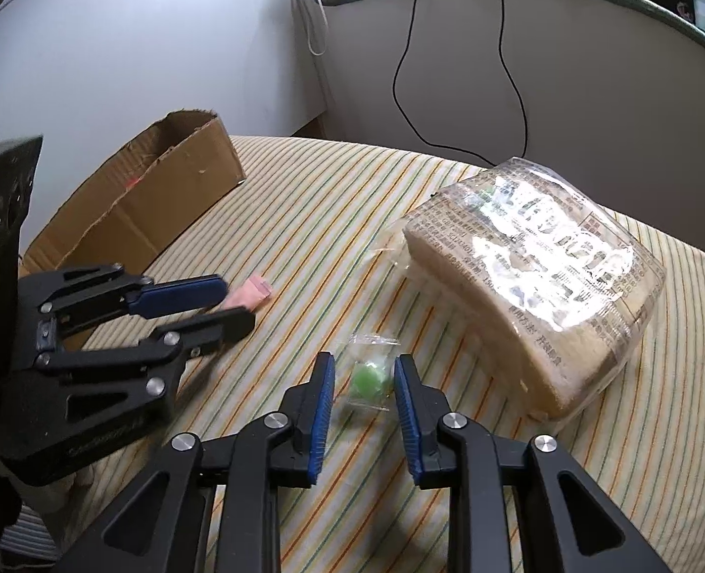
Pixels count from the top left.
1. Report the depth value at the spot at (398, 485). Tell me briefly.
That's 3.8 inches.
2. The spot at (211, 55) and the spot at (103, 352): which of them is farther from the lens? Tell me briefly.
The more distant is the spot at (211, 55).
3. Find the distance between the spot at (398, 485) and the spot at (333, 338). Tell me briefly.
Around 2.8 inches, point to point.
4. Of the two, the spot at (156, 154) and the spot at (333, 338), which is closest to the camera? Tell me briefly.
The nearer one is the spot at (333, 338).
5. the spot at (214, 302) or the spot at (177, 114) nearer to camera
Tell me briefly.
That would be the spot at (214, 302).
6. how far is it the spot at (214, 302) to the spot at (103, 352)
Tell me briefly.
About 3.0 inches apart.
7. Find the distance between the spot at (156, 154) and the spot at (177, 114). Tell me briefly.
My estimate is 2.4 inches.
